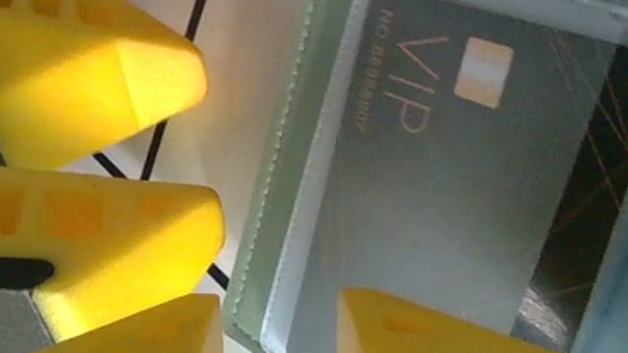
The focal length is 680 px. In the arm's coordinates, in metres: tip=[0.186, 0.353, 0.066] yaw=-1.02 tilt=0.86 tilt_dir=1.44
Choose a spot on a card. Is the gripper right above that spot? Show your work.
Card: at (468, 174)
Spot straight below the gripper: (436, 266)
Gap right in the picture ≈ 0.007 m
Gap up in the picture ≈ 0.018 m
Picture right, in the arm's axes = (cos(yaw), sin(yaw)) = (cos(-1.02), sin(-1.02)) = (0.523, -0.852)
Picture up, in the arm's axes = (-sin(yaw), cos(yaw)) = (0.852, 0.523)
Move = gap right · picture right + gap up · picture up = 0.007 · (0.523, -0.852) + 0.018 · (0.852, 0.523) = (0.019, 0.003) m
Target = tip + move = (0.186, 0.353) + (0.019, 0.003) = (0.205, 0.356) m
Distance to move = √(0.019² + 0.003²) = 0.019 m
Lined up (within 0.02 m)? 0.019 < 0.02, so yes
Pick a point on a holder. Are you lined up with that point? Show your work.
Holder: at (306, 106)
Spot straight below the gripper: (436, 266)
Gap right in the picture ≈ -0.033 m
Gap up in the picture ≈ 0.030 m
Picture right, in the arm's axes = (cos(yaw), sin(yaw)) = (cos(-1.02), sin(-1.02)) = (0.523, -0.852)
Picture up, in the arm's axes = (-sin(yaw), cos(yaw)) = (0.852, 0.523)
Move = gap right · picture right + gap up · picture up = -0.033 · (0.523, -0.852) + 0.030 · (0.852, 0.523) = (0.008, 0.044) m
Target = tip + move = (0.186, 0.353) + (0.008, 0.044) = (0.194, 0.397) m
Distance to move = √(0.008² + 0.044²) = 0.045 m
Lined up (within 0.02 m)? 0.045 ≥ 0.02, so no
